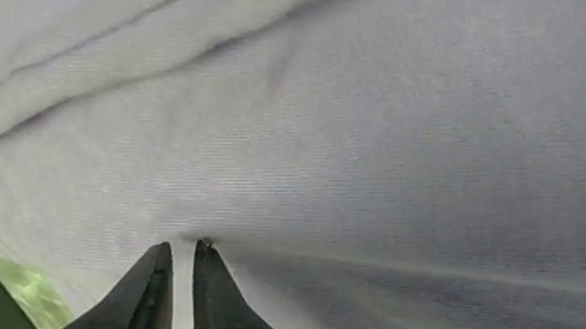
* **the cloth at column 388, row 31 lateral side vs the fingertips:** right
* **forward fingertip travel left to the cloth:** 0.006 m
